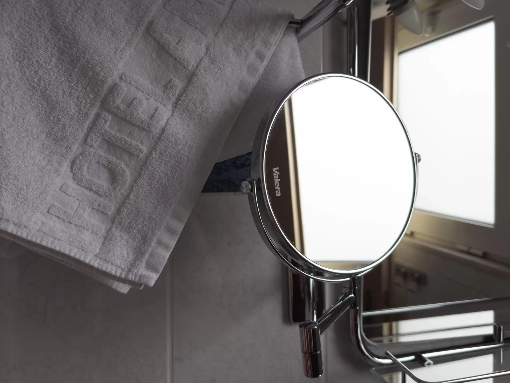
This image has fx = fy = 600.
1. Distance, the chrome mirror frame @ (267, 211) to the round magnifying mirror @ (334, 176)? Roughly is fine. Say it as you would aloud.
eighty-four millimetres
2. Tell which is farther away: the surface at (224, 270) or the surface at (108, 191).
the surface at (224, 270)
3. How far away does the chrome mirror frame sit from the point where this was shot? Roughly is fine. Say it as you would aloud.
five hundred forty-five millimetres
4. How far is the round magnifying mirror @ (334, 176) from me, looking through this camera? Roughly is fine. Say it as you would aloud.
five hundred eighty-four millimetres
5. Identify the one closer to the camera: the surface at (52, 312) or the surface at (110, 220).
the surface at (110, 220)
